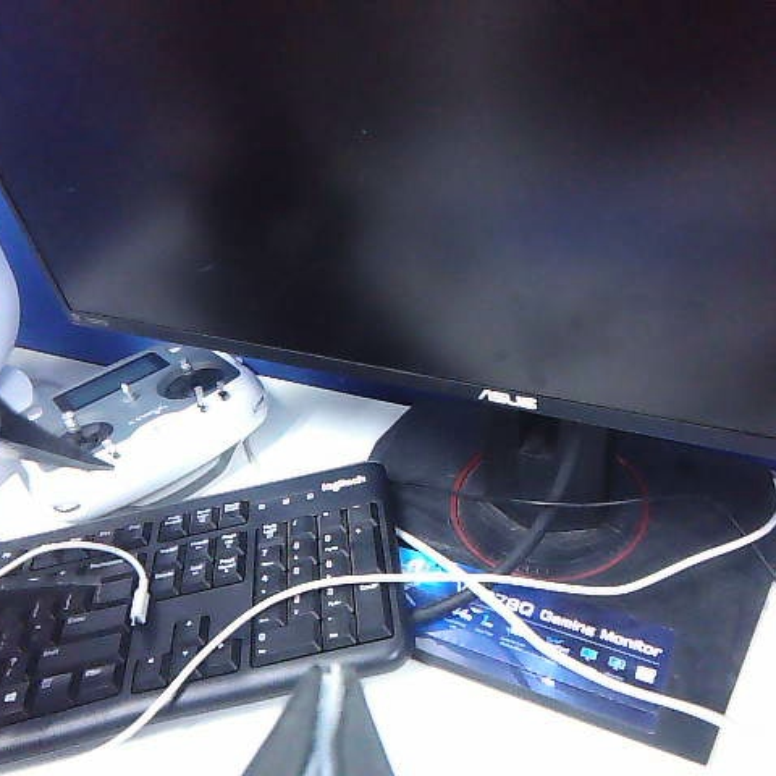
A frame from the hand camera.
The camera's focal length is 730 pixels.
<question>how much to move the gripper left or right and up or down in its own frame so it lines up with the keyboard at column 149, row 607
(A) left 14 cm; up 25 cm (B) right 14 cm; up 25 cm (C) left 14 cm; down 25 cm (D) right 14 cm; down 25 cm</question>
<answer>C</answer>
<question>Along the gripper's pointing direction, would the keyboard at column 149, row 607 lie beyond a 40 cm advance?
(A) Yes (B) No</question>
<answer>B</answer>
